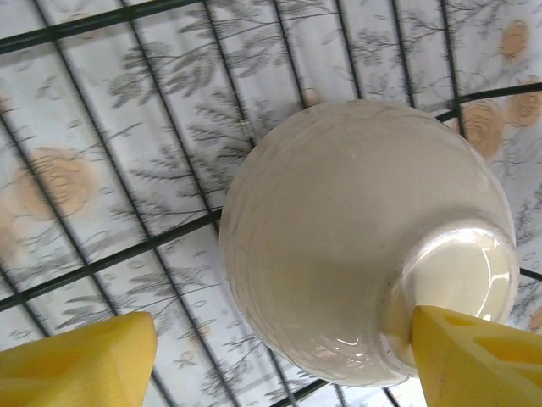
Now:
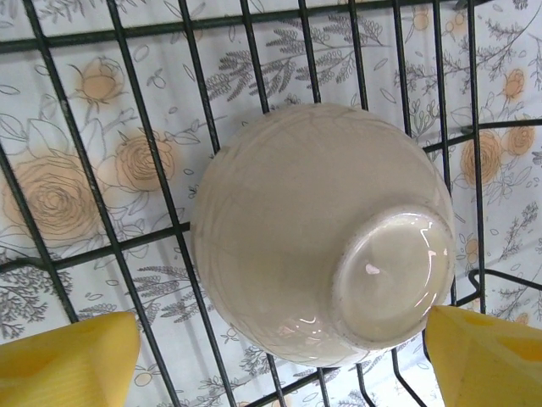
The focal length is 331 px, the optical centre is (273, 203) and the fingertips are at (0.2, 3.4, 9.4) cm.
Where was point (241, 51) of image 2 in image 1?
[148, 43]
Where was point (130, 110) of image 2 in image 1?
[25, 129]
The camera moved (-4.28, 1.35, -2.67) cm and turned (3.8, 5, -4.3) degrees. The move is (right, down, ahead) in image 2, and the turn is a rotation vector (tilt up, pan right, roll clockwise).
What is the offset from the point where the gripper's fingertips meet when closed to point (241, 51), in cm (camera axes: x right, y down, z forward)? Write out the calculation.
In image 1: (148, 43)
Lens distortion: small
Corrected for the turn = (148, 43) rotated by (-3.8, -5, 4.3) degrees = (130, 54)
Parallax in x = 130 - 241 = -111 px
Pixels from centre = 130 - 273 = -143 px
Depth = (focal length × move right - pixels from centre × move ahead) / parallax = (331 × (-4.28) - (-143) × (-2.67)) / (-111) = (-1416.68 - 381.81) / (-111) = -1798.49 / (-111) = 16.2 cm
Right of the camera = (x - centre x) × depth / focal length = (241 - 273) × 16.2 / 331 = -1.6 cm
Down from the camera = (y - centre y) × depth / focal length = (51 - 203) × 16.2 / 331 = -7.4 cm
Offset = (right, down, depth) - fingertips = (-1.6, -7.4, 16.2) - (0.2, 3.4, 9.4) = (-1.8, -10.8, 6.8) cm
If I closed now, would that point be between the fingertips? no
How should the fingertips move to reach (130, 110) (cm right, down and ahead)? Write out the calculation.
In image 1: (25, 129)
Lens distortion: small
Corrected for the turn = (25, 129) rotated by (-3.8, -5, 4.3) degrees = (-13, 127)
Parallax in x = -13 - 130 = -143 px
Pixels from centre = -13 - 273 = -286 px
Depth = (focal length × move right - pixels from centre × move ahead) / parallax = (331 × (-4.28) - (-286) × (-2.67)) / (-143) = (-1416.68 - 763.62) / (-143) = -2180.3 / (-143) = 15.2 cm
Right of the camera = (x - centre x) × depth / focal length = (130 - 273) × 15.2 / 331 = -6.6 cm
Down from the camera = (y - centre y) × depth / focal length = (110 - 203) × 15.2 / 331 = -4.3 cm
Offset = (right, down, depth) - fingertips = (-6.6, -4.3, 15.2) - (0.2, 3.4, 9.4) = (-6.8, -7.7, 5.8) cm
If I closed now, would that point be between the fingertips? no
